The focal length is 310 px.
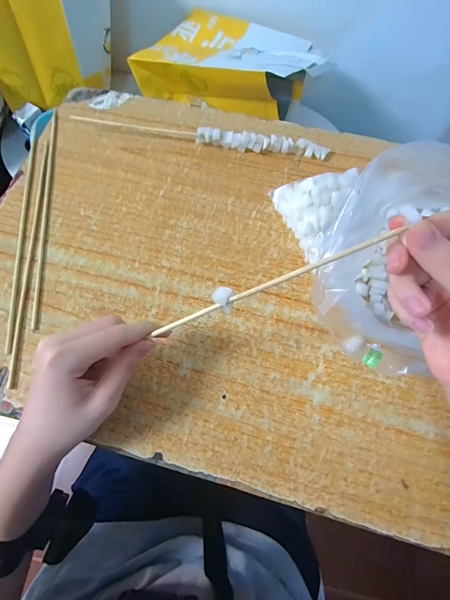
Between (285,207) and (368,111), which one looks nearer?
(285,207)

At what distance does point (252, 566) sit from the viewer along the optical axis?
374mm

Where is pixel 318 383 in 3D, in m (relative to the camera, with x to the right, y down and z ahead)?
(0.084, 0.075, 0.280)

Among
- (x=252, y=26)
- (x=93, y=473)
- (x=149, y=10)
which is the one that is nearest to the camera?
(x=93, y=473)

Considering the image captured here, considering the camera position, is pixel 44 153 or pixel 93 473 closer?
pixel 44 153

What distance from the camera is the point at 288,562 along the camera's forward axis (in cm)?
41.2

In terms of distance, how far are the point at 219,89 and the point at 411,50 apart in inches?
20.69

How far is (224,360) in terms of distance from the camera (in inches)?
11.36

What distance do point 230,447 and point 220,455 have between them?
1.0cm

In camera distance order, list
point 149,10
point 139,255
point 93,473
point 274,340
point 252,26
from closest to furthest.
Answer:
point 274,340 → point 139,255 → point 93,473 → point 252,26 → point 149,10

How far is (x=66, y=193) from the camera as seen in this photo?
36.0cm

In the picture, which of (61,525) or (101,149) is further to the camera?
(101,149)

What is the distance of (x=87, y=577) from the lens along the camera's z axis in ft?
1.136

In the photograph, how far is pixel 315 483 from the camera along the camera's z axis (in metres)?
0.253

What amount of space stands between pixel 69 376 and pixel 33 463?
7.7cm

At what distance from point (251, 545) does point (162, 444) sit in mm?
262

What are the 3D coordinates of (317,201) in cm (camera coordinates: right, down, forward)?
(9.2, -9.8, 31.2)

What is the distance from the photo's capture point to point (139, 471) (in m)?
0.428

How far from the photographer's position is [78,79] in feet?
2.530

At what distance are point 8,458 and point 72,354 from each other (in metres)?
0.104

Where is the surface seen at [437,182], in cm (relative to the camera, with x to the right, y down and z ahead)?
(16.7, -9.2, 24.5)

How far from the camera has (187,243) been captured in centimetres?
33.4

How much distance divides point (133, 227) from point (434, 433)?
0.346 meters
